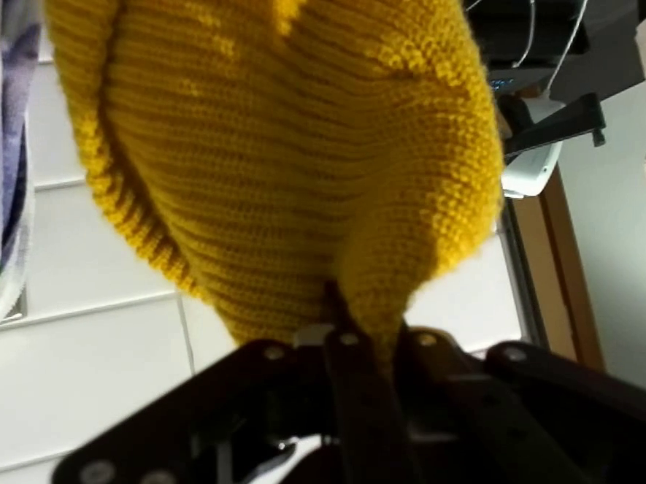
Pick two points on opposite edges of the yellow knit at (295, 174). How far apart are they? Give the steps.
Physical size: about 11.8 cm
Endpoints: (87, 174), (499, 174)
Apparent size = 499 - 87 = 412 px
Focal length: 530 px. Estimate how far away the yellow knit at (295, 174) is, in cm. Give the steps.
Depth = focal length * physical size / apparent size = 530 * 11.8 / 412 = 15.2 cm
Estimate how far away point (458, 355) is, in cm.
12.2
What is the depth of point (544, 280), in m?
2.019
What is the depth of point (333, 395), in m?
0.099
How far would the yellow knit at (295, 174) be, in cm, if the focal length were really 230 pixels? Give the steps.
Depth = focal length * physical size / apparent size = 230 * 11.8 / 412 = 6.6 cm
